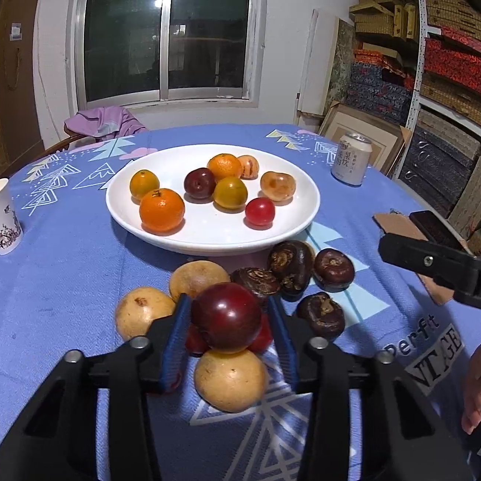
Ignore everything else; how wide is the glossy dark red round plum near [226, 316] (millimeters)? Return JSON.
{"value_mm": 37}
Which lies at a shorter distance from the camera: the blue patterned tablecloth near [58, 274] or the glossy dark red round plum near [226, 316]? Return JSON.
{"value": "glossy dark red round plum"}
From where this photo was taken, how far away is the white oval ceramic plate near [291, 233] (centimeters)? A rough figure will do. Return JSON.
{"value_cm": 19}
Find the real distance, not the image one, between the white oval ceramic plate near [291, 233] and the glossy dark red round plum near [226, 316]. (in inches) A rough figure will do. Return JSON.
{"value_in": 4}
